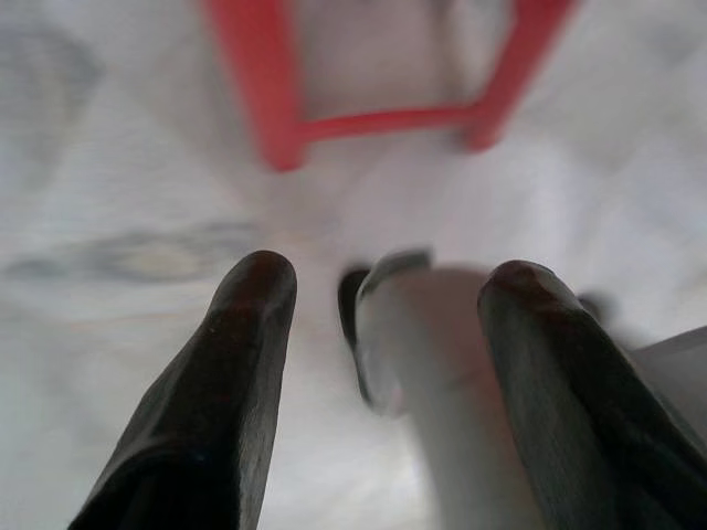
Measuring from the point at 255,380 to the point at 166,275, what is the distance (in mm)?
592

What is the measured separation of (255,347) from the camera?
6.6 cm

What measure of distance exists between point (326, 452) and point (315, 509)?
0.262ft

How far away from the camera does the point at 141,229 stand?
604 millimetres

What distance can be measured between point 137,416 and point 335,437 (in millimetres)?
569

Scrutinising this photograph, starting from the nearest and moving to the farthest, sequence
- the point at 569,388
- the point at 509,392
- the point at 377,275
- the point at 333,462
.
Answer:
the point at 569,388, the point at 509,392, the point at 377,275, the point at 333,462

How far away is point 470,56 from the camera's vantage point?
61.2 centimetres

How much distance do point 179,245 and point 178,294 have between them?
0.066 metres

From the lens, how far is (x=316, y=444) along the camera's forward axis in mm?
590

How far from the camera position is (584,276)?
61.3cm

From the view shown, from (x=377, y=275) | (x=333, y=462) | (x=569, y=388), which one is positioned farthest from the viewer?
(x=333, y=462)

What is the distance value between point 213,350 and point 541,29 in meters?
0.385

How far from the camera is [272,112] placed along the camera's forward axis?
411 mm

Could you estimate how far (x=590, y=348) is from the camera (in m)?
0.067

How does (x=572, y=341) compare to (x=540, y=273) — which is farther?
(x=540, y=273)

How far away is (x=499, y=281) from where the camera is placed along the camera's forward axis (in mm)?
94

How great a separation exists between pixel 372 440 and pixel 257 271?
0.550 meters

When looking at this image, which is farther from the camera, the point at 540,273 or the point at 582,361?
the point at 540,273

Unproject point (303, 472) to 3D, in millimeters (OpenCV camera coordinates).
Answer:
(-68, 272, 591)

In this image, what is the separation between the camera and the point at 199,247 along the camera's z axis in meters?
0.604

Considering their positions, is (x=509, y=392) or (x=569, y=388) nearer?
(x=569, y=388)

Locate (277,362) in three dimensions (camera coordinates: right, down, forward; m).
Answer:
(-0.015, 0.019, 0.088)

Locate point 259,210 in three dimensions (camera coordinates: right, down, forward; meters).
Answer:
(-0.129, -0.076, 0.605)
